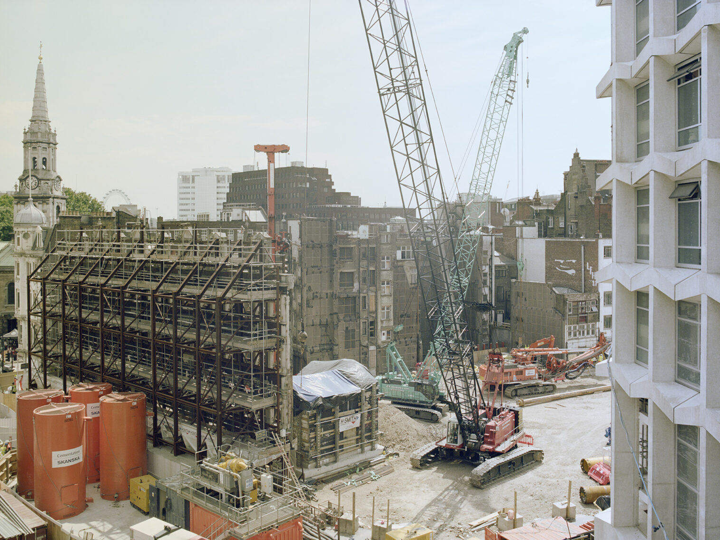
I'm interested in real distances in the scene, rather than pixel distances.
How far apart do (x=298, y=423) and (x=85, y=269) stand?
58.3 ft

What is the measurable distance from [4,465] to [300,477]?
12.7 m

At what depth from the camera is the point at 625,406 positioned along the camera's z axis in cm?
1141

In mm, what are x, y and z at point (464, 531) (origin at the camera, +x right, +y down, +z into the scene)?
(3830, 9598, 22211)

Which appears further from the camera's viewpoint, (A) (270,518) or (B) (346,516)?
(B) (346,516)

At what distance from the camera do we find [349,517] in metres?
21.6

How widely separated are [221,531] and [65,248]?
28.1 metres

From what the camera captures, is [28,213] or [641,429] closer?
[641,429]

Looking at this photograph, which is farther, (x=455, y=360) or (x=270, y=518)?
(x=455, y=360)

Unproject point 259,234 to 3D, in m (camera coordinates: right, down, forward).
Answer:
(-4.14, -1.47, 24.82)

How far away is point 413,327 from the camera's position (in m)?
49.4

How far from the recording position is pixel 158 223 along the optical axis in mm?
39120

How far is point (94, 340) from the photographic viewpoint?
115 feet

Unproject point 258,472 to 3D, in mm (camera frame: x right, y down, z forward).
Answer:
(-3545, 7075, 21164)

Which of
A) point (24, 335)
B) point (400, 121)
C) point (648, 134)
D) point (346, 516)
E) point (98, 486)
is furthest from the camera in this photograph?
point (24, 335)

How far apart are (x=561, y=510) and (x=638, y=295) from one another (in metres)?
13.9

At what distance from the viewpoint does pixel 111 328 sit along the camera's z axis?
30.5 m

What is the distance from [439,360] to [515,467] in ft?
23.2

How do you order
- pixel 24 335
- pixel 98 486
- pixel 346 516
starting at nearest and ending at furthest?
pixel 346 516, pixel 98 486, pixel 24 335

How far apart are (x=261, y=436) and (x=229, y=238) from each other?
27.9ft

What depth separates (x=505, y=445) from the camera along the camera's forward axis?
29.8 metres

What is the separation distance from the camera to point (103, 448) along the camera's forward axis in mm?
24459

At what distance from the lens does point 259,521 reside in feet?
55.7
